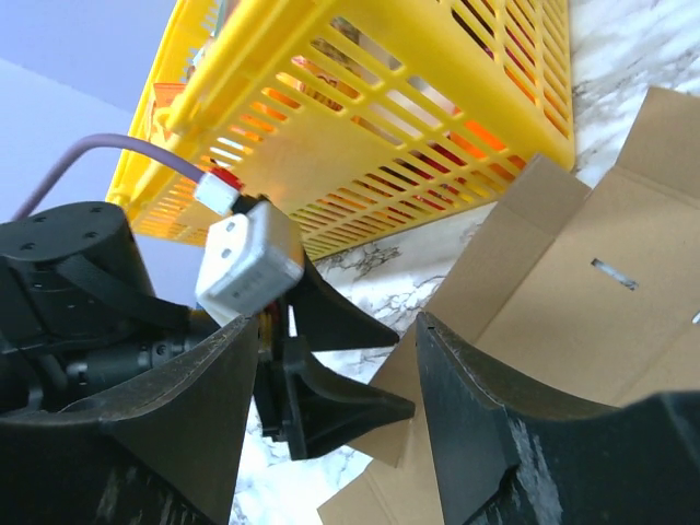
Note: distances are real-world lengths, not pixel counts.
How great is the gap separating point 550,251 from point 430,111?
0.139 m

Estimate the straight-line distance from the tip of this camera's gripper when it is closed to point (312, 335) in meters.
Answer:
0.174

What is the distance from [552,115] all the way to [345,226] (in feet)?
0.681

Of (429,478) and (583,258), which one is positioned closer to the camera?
(583,258)

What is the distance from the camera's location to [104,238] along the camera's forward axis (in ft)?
0.657

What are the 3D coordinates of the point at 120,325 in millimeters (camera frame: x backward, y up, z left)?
(-218, -31, 119)

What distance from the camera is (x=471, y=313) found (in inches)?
12.44

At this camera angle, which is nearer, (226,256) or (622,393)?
(226,256)

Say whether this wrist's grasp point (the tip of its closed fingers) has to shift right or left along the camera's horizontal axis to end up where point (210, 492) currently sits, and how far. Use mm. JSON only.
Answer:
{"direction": "left", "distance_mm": 27}

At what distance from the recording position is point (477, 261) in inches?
11.66

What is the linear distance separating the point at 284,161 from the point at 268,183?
1.66 inches

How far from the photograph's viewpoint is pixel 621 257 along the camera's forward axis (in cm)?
26.1

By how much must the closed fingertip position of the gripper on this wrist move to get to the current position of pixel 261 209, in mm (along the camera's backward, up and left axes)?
(-50, 45, 36)

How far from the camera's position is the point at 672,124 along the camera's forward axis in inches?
10.18

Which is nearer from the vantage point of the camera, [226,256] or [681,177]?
[226,256]

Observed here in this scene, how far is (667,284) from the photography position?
237mm

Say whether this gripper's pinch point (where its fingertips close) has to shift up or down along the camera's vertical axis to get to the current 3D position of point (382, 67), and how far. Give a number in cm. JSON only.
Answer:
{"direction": "up", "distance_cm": 11.3}

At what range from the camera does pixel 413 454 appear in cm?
34.0

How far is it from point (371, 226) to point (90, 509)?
371mm

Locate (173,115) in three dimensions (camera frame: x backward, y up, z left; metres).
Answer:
(-0.228, 0.080, 0.096)

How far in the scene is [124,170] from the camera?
19.15 inches

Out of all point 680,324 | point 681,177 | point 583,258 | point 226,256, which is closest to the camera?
point 226,256

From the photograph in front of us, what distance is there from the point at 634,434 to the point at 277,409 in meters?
0.229

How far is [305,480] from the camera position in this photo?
0.441 m

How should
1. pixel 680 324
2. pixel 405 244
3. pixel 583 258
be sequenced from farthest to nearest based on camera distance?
pixel 405 244, pixel 583 258, pixel 680 324

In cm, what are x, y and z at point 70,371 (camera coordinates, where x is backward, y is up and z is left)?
(-22.8, -5.7, 15.2)

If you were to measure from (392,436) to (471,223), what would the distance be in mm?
186
